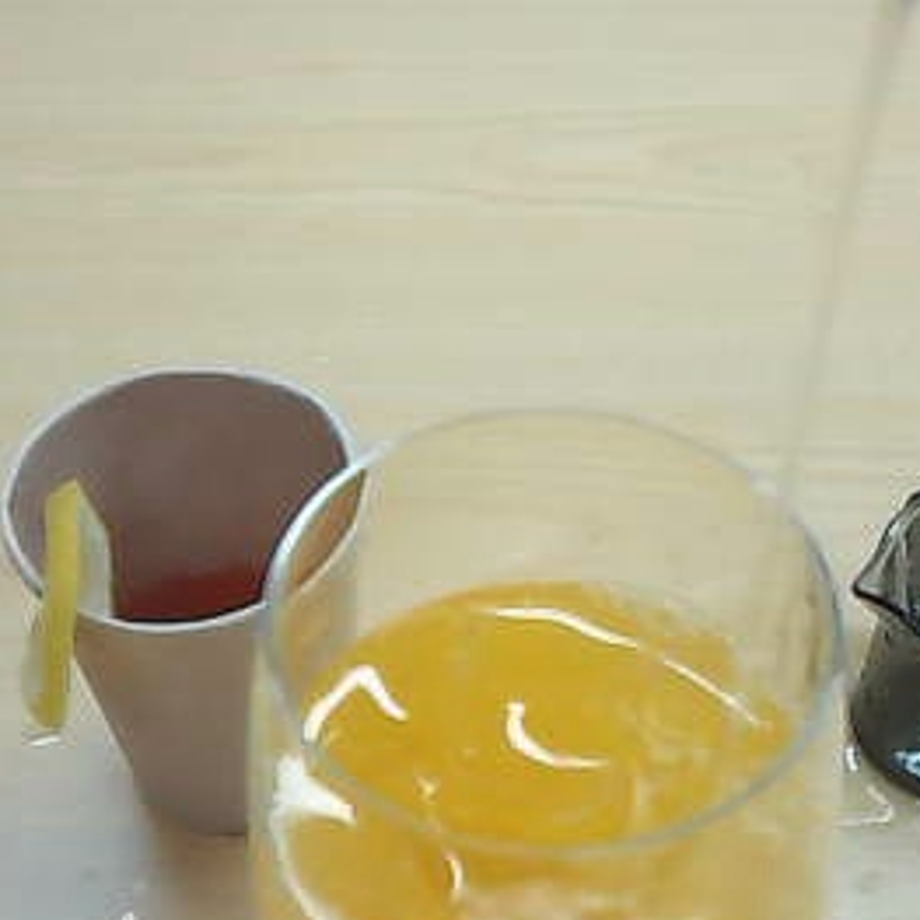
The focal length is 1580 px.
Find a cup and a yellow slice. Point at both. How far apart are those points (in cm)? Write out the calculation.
Cup: at (194, 463), depth: about 36.6 cm
Yellow slice: at (78, 550), depth: about 30.4 cm
Gap in the image plane: about 2.5 cm
Depth gap = 36.6 - 30.4 = 6.2 cm
Total distance = sqrt(gap in the image plane^2 + depth gap^2) = sqrt(2.5^2 + 6.2^2) = 6.7 cm
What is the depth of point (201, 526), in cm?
37.8
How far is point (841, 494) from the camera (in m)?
0.462
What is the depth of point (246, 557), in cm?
38.7
